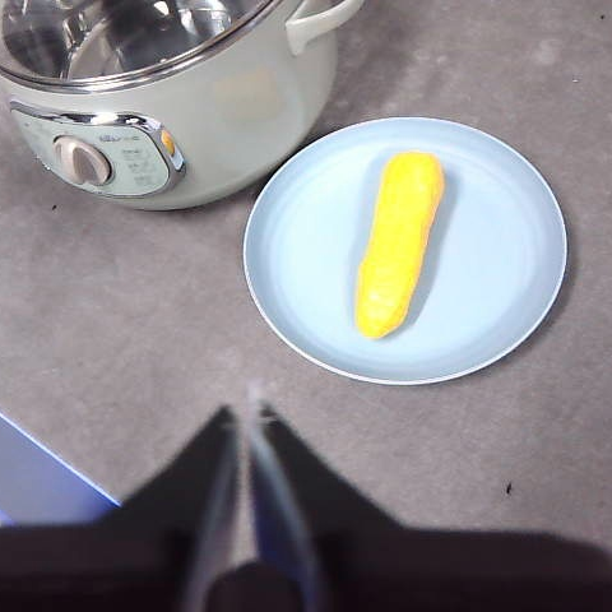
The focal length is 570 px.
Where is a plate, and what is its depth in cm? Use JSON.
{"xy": [495, 260], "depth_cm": 36.9}
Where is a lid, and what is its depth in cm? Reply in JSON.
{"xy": [55, 45], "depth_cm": 43.0}
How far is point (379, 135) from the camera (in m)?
0.41
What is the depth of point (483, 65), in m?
0.45
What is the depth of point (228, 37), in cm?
32.5
